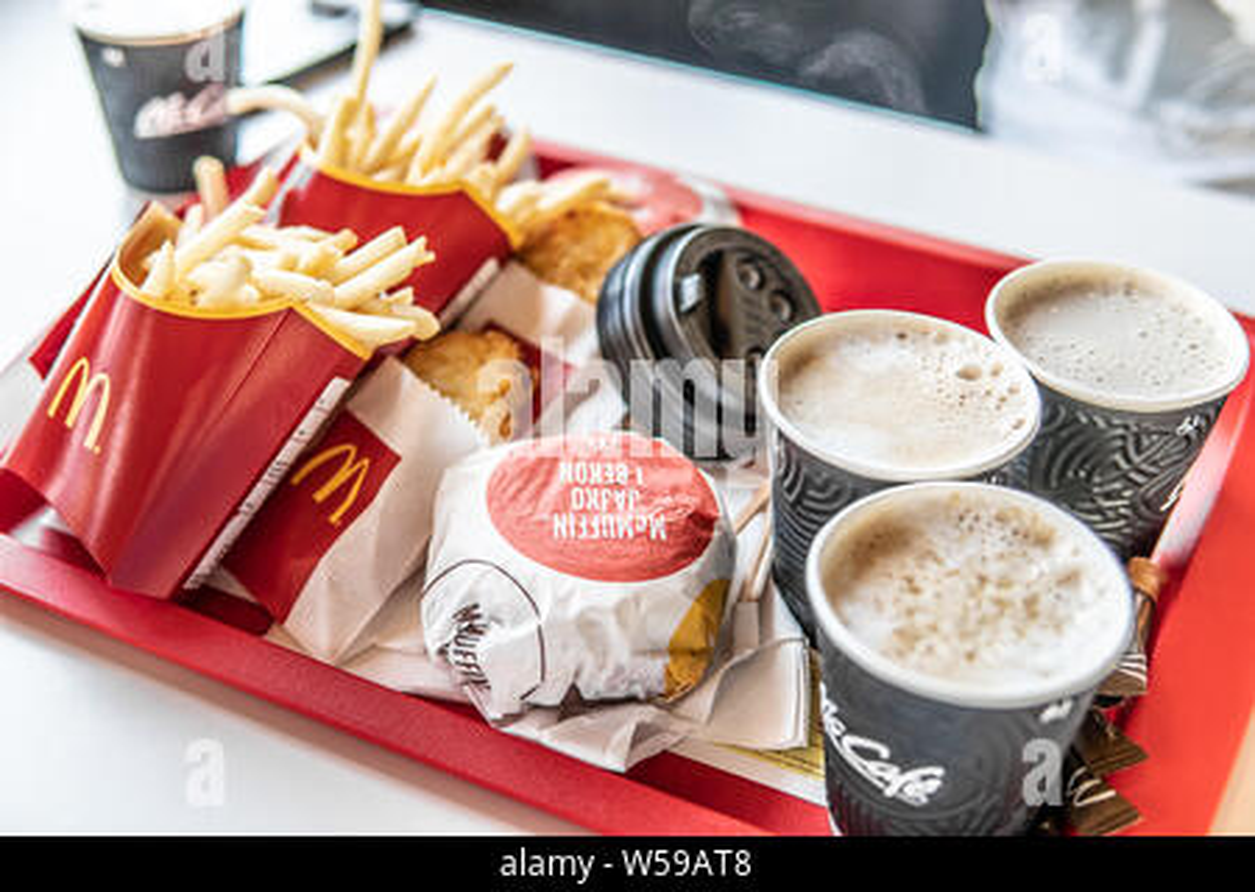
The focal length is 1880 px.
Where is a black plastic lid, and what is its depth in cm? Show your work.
Position in the image: (698, 333)
Edge pixels: (679, 447), (718, 227)
Apparent size = √((718 - 679)² + (447 - 227)²) = 223 px
Real size ≈ 8.1 cm
Distance from the camera = focal length × real size / apparent size = 1880 × 8.1 / 223 = 68.3 cm
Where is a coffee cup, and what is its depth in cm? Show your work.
Position in the image: (957, 656)
Edge pixels: (910, 834), (999, 486)
Apparent size = √((999 - 910)² + (834 - 486)²) = 359 px
Real size ≈ 9.8 cm
Distance from the camera = focal length × real size / apparent size = 1880 × 9.8 / 359 = 51.3 cm
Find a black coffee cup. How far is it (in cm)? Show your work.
Position in the image: (952, 720)
Edge pixels: (882, 834), (1050, 505)
Apparent size = √((1050 - 882)² + (834 - 505)²) = 369 px
Real size ≈ 9.9 cm
Distance from the camera = focal length × real size / apparent size = 1880 × 9.9 / 369 = 50.4 cm
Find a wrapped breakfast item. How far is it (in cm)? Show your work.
Position in the image: (355, 511)
Edge pixels: (283, 625), (450, 335)
Apparent size = √((450 - 283)² + (625 - 335)²) = 335 px
Real size ≈ 11.1 cm
Distance from the camera = focal length × real size / apparent size = 1880 × 11.1 / 335 = 62.3 cm
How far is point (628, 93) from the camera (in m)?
0.907
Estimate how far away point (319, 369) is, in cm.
60.4
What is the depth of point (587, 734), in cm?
57.6
